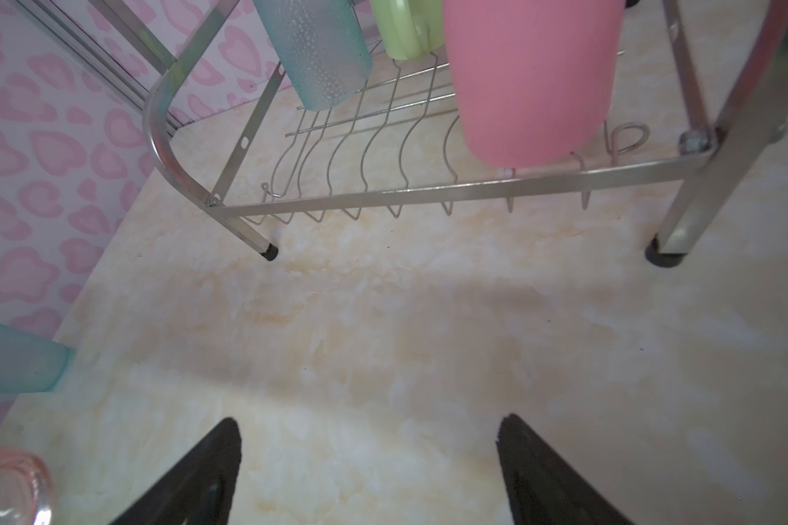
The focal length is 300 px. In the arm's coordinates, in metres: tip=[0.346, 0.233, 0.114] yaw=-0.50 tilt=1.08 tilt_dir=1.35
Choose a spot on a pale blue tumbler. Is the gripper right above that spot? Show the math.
Pale blue tumbler: at (314, 31)
Going straight down, the gripper lands at: (443, 443)
Gap right in the picture ≈ -0.038 m
Gap up in the picture ≈ 0.268 m
Picture right, in the arm's axes = (cos(yaw), sin(yaw)) = (cos(-0.50), sin(-0.50)) = (0.878, -0.479)
Picture up, in the arm's axes = (-sin(yaw), cos(yaw)) = (0.479, 0.878)
Move = gap right × picture right + gap up × picture up = -0.038 × (0.878, -0.479) + 0.268 × (0.479, 0.878) = (0.095, 0.254) m
Goal = tip + move = (0.346, 0.233) + (0.095, 0.254) = (0.441, 0.487) m
Distance to move = √(0.095² + 0.254²) = 0.271 m
Lined up (within 0.02 m)? 0.271 ≥ 0.02, so no
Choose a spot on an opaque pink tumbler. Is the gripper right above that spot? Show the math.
Opaque pink tumbler: at (531, 52)
Going straight down, the gripper lands at: (443, 443)
Gap right in the picture ≈ 0.082 m
Gap up in the picture ≈ 0.126 m
Picture right, in the arm's axes = (cos(yaw), sin(yaw)) = (cos(-0.50), sin(-0.50)) = (0.878, -0.479)
Picture up, in the arm's axes = (-sin(yaw), cos(yaw)) = (0.479, 0.878)
Move = gap right × picture right + gap up × picture up = 0.082 × (0.878, -0.479) + 0.126 × (0.479, 0.878) = (0.132, 0.071) m
Goal = tip + move = (0.346, 0.233) + (0.132, 0.071) = (0.478, 0.304) m
Distance to move = √(0.132² + 0.071²) = 0.150 m
Lined up (within 0.02 m)? 0.150 ≥ 0.02, so no
